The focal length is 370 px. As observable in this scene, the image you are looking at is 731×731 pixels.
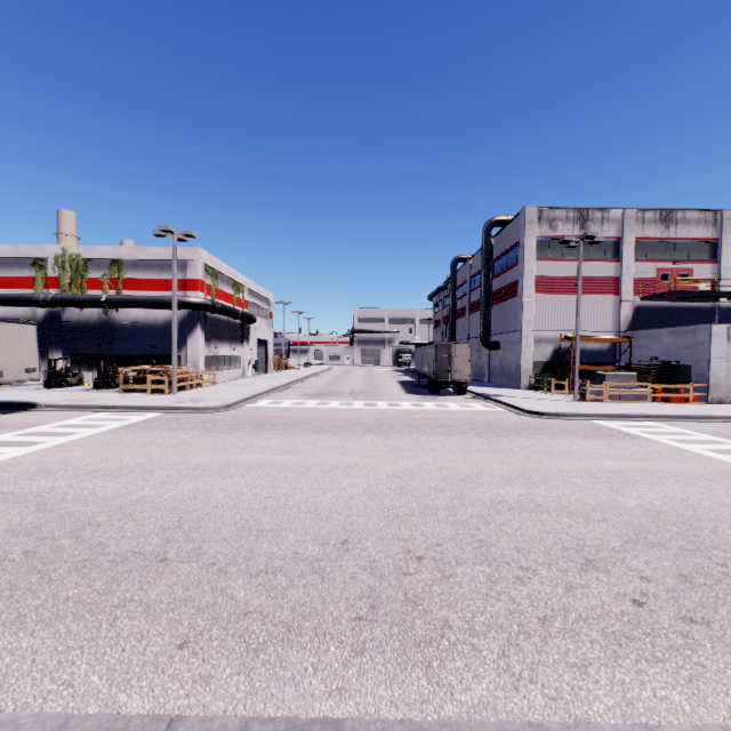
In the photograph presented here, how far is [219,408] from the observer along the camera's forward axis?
60.1 ft

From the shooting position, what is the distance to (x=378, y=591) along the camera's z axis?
179 inches

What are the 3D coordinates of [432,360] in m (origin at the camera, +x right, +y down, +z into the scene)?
(4.98, -0.38, 27.25)

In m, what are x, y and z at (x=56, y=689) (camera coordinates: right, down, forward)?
(-2.68, 2.81, 3.17)

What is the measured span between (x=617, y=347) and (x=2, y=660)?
36328 mm

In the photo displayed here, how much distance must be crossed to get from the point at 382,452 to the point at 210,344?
2544 cm

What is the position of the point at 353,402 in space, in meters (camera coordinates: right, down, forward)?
(-0.73, 2.27, 22.34)

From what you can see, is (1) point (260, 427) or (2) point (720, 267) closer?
(1) point (260, 427)

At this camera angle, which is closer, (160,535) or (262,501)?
(160,535)

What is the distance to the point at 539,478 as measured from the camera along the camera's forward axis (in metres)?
8.93

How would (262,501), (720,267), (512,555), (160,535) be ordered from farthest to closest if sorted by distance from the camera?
(720,267)
(262,501)
(160,535)
(512,555)

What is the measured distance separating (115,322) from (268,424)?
22.2 metres

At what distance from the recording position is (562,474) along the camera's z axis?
923cm

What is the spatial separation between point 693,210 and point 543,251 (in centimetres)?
1263

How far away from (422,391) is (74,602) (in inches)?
1071

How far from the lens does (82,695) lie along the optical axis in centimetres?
312

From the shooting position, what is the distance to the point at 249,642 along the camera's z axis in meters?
3.71

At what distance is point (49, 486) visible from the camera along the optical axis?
788cm

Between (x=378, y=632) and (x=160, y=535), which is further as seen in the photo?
(x=160, y=535)

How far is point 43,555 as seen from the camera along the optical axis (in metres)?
5.21

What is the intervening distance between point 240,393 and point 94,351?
49.0ft

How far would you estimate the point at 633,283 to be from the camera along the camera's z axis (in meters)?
30.1

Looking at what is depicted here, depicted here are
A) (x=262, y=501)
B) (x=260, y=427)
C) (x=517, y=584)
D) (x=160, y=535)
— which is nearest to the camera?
(x=517, y=584)
